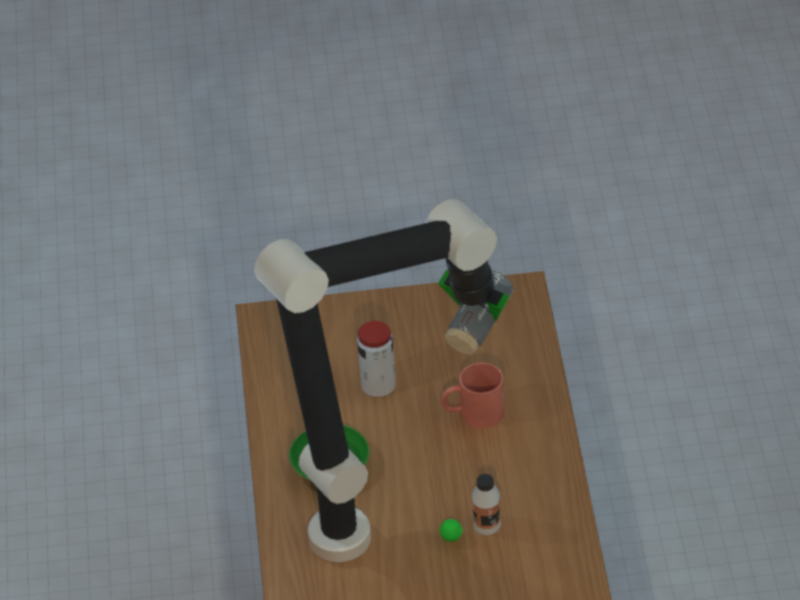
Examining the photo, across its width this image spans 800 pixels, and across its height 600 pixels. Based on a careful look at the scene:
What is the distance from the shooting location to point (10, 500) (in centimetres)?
624.8

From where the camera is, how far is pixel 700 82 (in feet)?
23.334

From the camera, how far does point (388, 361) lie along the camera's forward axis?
5377 millimetres

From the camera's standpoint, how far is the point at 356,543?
513.6 centimetres

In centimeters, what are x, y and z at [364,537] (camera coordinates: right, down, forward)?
(-6.1, 41.0, 514.7)

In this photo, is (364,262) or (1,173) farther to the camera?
(1,173)

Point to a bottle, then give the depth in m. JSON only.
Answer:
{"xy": [486, 505], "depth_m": 5.129}

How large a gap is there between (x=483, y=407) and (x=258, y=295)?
142.4 centimetres

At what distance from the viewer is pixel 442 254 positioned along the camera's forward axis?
15.755 ft

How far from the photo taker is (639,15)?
730.5 centimetres

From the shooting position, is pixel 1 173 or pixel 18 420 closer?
pixel 18 420

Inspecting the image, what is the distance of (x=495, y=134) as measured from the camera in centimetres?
701.2

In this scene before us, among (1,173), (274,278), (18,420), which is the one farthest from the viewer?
(1,173)

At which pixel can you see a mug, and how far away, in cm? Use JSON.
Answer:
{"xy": [479, 395], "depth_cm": 530.7}

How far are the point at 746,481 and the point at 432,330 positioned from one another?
0.970 metres

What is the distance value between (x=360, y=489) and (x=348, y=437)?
28.1 centimetres

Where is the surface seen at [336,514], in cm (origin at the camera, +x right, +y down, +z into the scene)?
(-10.9, 36.7, 509.7)

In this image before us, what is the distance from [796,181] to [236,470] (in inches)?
59.57

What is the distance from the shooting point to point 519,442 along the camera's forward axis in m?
5.336
